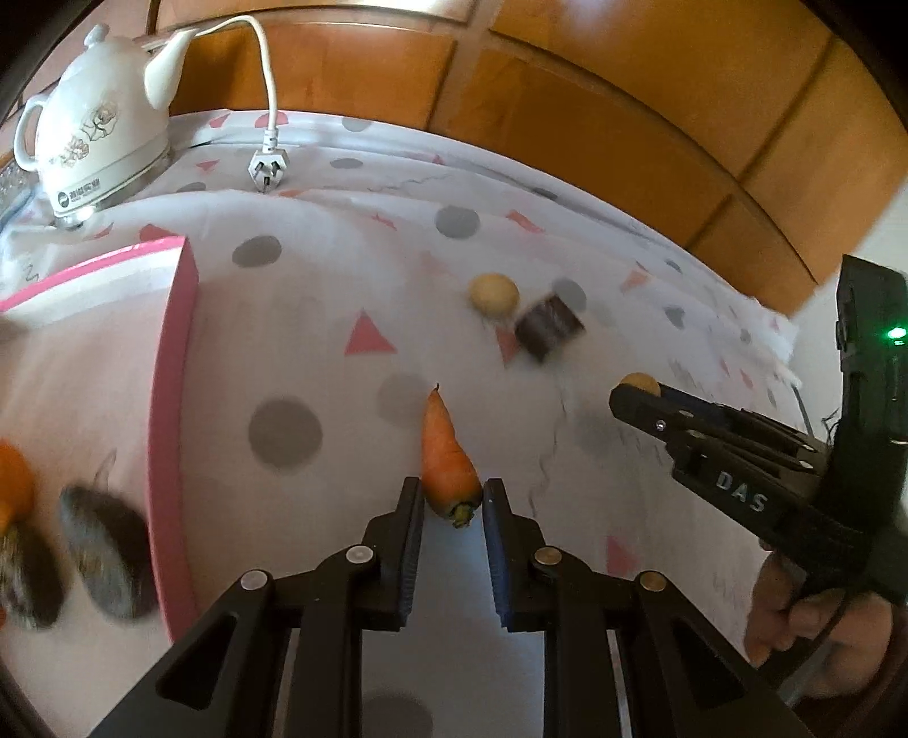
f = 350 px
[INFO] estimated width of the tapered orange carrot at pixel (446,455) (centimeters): 1.7
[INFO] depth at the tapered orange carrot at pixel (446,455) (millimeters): 121
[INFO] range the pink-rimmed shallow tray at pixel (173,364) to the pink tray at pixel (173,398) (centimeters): 1.4
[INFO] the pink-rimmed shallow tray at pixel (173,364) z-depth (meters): 0.107
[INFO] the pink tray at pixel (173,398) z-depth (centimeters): 10.4
